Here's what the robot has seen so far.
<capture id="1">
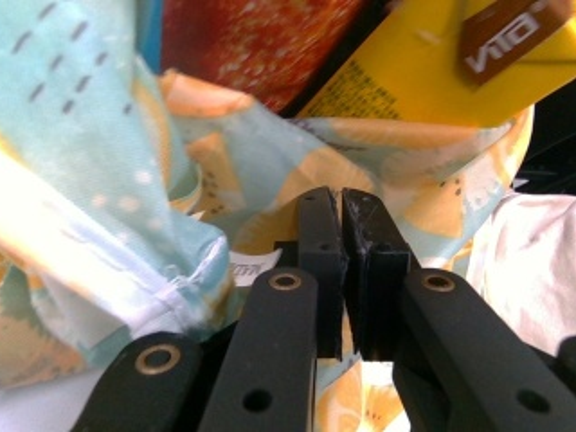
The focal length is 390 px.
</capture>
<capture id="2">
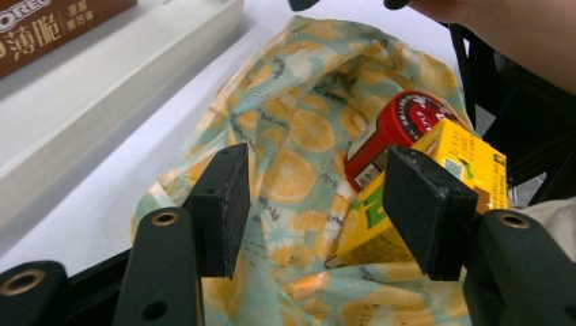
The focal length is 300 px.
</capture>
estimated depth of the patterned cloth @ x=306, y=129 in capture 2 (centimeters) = 27
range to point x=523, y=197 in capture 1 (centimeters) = 28
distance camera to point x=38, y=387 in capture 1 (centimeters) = 10
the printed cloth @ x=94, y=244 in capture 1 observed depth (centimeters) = 6
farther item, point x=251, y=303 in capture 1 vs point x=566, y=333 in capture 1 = point x=566, y=333 in capture 1
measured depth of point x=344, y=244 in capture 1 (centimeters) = 9
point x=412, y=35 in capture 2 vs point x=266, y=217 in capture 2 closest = point x=266, y=217 in capture 2
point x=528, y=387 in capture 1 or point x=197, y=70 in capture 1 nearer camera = point x=528, y=387 in capture 1
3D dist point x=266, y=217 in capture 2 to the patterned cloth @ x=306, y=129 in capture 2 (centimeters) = 9
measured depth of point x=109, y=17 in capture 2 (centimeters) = 26
